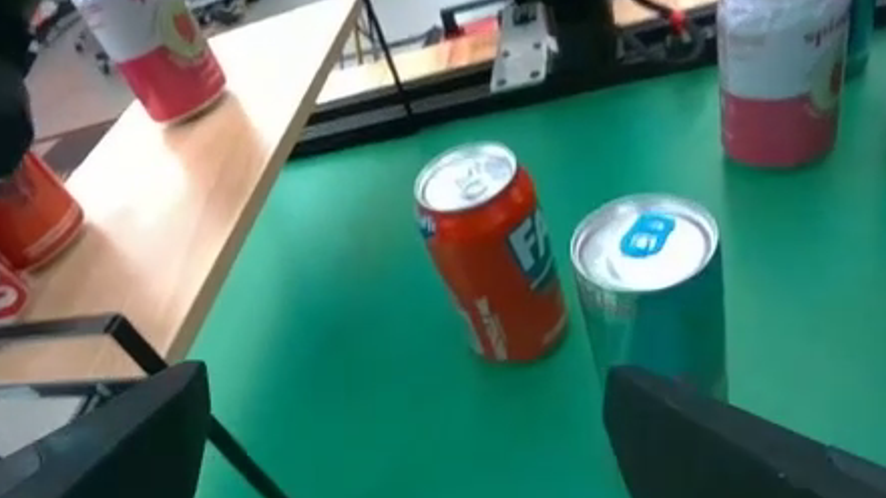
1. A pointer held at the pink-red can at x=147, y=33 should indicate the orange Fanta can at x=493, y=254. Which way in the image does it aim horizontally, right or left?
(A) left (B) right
B
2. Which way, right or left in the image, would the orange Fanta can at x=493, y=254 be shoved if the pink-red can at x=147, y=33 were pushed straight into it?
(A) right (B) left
A
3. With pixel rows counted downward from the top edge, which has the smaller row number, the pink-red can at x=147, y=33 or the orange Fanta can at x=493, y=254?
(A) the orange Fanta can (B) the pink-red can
B
